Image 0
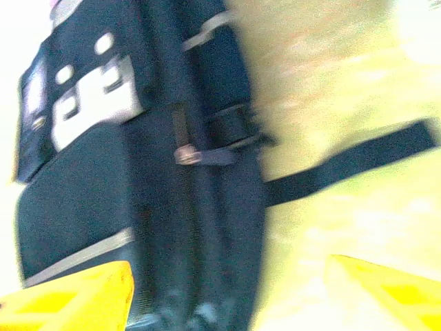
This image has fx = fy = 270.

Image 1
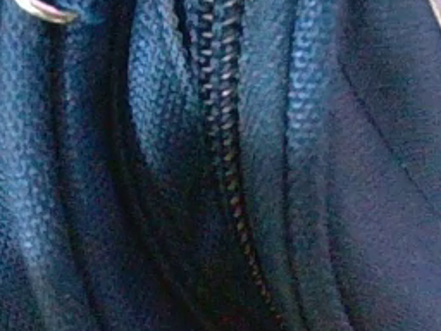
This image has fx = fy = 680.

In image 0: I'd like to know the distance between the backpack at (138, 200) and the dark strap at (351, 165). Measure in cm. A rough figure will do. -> The straight-line distance between the backpack at (138, 200) and the dark strap at (351, 165) is 17 cm.
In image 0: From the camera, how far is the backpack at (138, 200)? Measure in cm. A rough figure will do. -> From the lens, the backpack at (138, 200) is about 19 cm away.
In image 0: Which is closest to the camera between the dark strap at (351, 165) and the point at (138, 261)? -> Of the dark strap at (351, 165) and the point at (138, 261), the one in front from the camera's view is the point at (138, 261).
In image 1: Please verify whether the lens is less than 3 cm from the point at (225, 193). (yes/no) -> No.
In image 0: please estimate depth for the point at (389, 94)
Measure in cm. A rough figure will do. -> The camera sees the point at (389, 94) at a depth of 22 cm.
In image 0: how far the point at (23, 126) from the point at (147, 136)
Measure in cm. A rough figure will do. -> distance from the point at (23, 126) to the point at (147, 136) is roughly 22 cm
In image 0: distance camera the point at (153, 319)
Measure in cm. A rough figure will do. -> The camera is separated from the point at (153, 319) by 19 cm.
